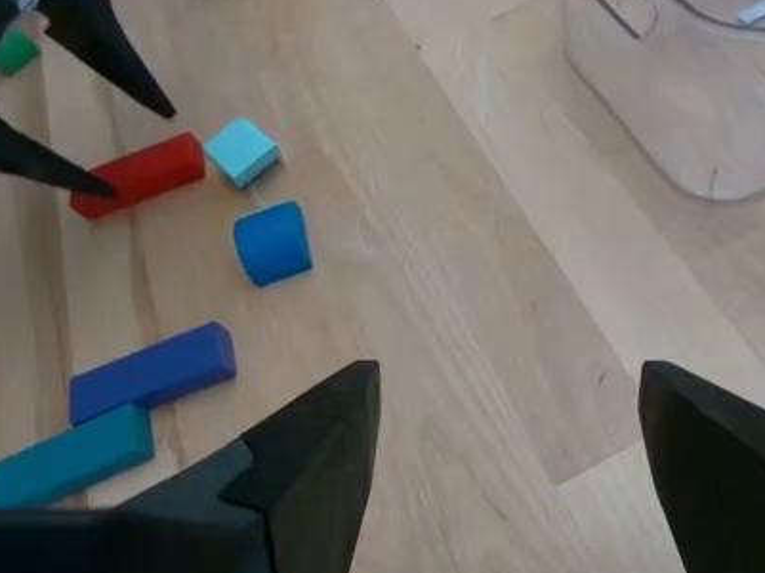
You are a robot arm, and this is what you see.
[request] To slide the red bar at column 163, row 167 to the horizontal centre of the photo, which way should it move, right or left?
[reply] Right
[request] If you index the photo as a matrix with rows counted from the top, does the red bar sit in an earlier row than the blue block at column 187, row 361?
[reply] Yes
[request] Poking the blue block at column 187, row 361 so it moves toward the image's vertical centre line: right or left side?
[reply] Left
[request] Cutting away the image from the bottom up, is the blue block at column 187, row 361 gone before the red bar?
[reply] Yes
[request] If the photo were flipped vertically, which side would the blue block at column 187, row 361 be on, right or left?
[reply] Left
